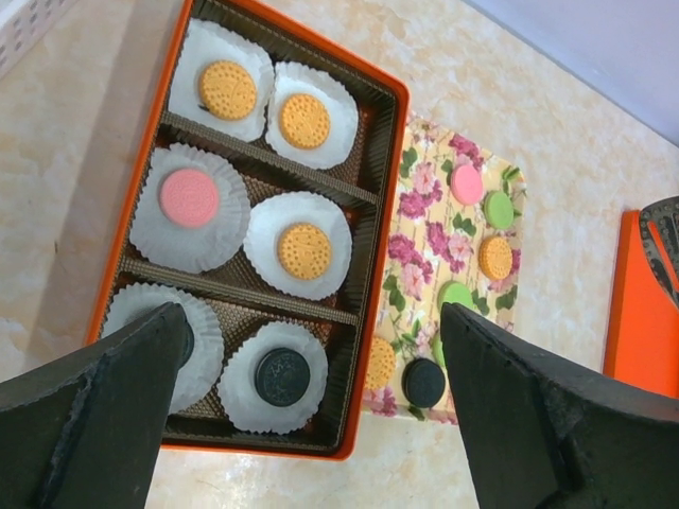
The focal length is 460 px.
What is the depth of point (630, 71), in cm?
64.1
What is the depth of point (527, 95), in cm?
58.4
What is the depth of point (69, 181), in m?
0.320
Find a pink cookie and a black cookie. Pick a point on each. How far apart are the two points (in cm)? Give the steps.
Pink cookie: at (189, 191), depth: about 34.9 cm
Black cookie: at (282, 368), depth: about 36.7 cm
Difference in the image plane: about 15.6 cm
Depth difference = 36.7 - 34.9 = 1.8 cm
Straight-line distance = sqrt(difference in the image plane^2 + depth difference^2) = sqrt(15.6^2 + 1.8^2) = 15.7 cm
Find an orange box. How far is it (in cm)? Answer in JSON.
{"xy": [251, 20], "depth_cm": 35.3}
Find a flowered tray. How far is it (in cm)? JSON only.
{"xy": [442, 228], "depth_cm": 48.3}
